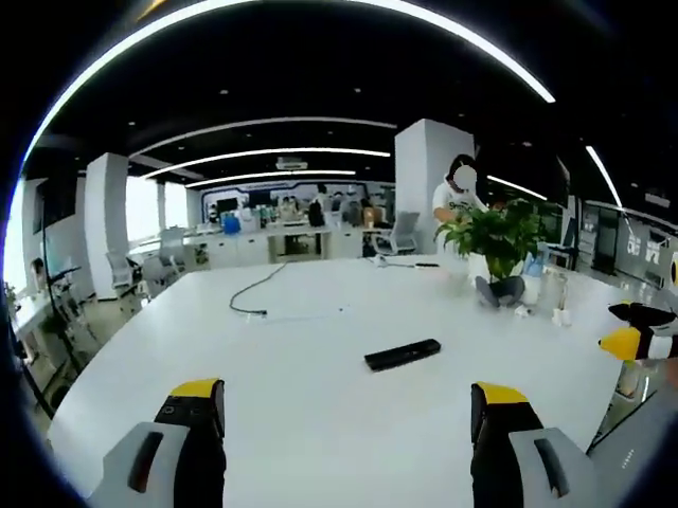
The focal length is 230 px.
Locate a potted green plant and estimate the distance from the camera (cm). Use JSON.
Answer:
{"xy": [500, 246], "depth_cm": 57.4}

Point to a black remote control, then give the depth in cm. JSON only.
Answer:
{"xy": [403, 355], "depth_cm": 37.8}

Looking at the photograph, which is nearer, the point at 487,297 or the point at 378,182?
the point at 487,297

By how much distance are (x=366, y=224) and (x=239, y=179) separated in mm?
4019

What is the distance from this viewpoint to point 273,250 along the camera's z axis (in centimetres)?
304.4

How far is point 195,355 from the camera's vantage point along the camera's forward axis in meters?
0.356

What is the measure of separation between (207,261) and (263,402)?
112.93 inches

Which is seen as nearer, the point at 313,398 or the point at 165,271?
the point at 313,398

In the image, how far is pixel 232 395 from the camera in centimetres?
27.5

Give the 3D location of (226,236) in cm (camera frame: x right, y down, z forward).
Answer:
(-173.9, -51.1, 274.3)

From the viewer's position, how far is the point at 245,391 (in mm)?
289

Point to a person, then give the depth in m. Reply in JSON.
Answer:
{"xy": [458, 196], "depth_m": 1.354}

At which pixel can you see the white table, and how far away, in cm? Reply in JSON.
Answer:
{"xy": [297, 423], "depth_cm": 24.1}

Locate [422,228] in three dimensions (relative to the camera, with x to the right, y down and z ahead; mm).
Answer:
(1060, -674, 3181)

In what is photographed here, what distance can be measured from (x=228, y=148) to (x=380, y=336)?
537.7 centimetres

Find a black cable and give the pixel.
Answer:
(233, 298)

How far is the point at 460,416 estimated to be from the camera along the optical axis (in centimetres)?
23.5

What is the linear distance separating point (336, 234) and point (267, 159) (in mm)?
3868

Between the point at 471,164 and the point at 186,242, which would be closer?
the point at 471,164

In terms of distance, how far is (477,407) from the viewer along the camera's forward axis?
0.247ft

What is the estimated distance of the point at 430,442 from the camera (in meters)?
0.203

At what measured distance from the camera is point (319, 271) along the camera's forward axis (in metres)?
0.947
